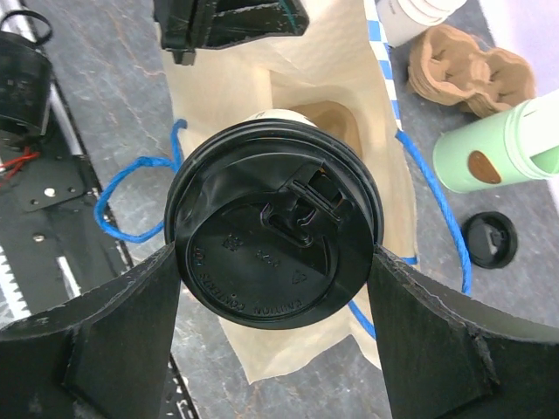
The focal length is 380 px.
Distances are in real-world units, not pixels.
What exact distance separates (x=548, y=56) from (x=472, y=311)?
747mm

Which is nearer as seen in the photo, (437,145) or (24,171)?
(24,171)

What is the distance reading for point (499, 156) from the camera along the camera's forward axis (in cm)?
49.8

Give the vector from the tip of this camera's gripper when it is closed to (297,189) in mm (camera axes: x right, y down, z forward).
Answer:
(8, -24, -20)

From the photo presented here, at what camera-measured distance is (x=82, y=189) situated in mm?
440

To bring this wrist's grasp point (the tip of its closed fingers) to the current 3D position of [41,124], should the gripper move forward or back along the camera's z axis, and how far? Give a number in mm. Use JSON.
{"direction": "forward", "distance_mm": 195}

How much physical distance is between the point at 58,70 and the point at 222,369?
420 mm

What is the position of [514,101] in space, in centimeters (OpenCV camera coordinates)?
(37.5, -17.2, 59.7)

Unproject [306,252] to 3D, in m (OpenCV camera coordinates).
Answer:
(0.010, 0.016, 0.142)

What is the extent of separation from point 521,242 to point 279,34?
61.3 centimetres

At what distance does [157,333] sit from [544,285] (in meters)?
0.753

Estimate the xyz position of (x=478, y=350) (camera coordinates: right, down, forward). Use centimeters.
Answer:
(3.5, 2.5, 6.6)

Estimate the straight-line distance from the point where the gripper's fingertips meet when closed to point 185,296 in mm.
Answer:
356

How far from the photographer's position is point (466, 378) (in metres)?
0.070

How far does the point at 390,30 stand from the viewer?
532 mm

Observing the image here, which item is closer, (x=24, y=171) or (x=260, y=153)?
(x=260, y=153)

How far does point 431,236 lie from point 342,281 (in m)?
0.500

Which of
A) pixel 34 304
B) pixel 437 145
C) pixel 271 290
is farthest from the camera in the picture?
pixel 437 145

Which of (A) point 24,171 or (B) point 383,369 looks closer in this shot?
(B) point 383,369

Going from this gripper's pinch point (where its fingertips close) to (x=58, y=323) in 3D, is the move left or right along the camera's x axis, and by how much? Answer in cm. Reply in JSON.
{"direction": "left", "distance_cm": 4.2}

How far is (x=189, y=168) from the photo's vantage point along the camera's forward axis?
14.0cm

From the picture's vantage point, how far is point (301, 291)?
0.487 ft

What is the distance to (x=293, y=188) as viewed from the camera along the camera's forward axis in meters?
0.129

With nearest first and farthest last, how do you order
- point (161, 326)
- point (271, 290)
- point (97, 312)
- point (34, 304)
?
point (97, 312) < point (161, 326) < point (271, 290) < point (34, 304)

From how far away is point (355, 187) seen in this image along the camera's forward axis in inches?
5.39

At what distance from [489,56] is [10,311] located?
732 millimetres

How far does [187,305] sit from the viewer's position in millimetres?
473
